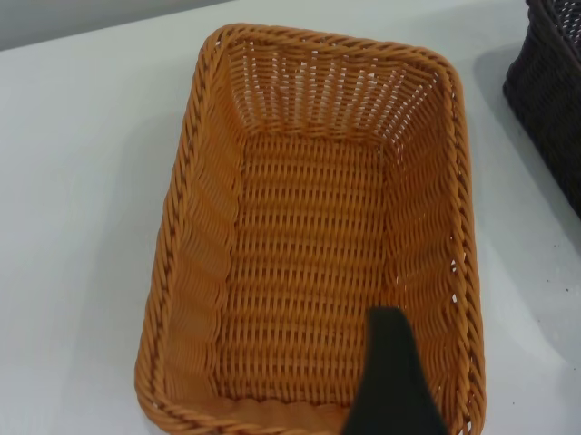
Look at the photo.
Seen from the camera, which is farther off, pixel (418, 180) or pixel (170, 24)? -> pixel (170, 24)
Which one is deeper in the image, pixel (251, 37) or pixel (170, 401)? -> pixel (251, 37)
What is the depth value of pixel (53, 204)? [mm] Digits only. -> 438
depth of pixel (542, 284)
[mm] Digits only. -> 461
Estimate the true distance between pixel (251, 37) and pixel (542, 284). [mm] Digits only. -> 305
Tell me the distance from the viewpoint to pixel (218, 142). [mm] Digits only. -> 419
